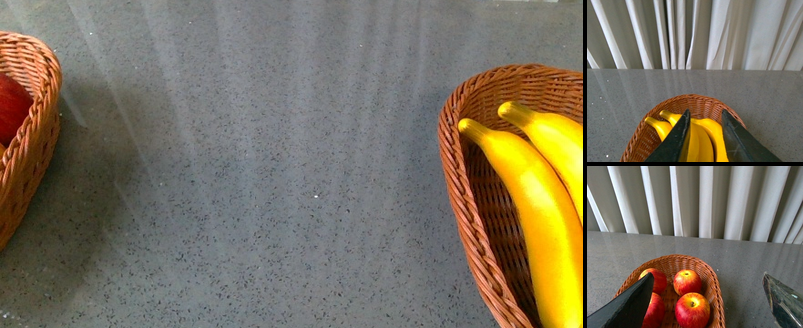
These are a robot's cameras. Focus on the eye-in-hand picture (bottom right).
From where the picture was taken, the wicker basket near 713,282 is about 0.329 metres away.
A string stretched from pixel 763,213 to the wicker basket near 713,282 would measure 0.424 metres.
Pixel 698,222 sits 0.686 metres from the camera.
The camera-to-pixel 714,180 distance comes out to 0.525 metres.
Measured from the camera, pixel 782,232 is 0.616 metres away.
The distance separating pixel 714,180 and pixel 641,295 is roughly 0.547 metres.
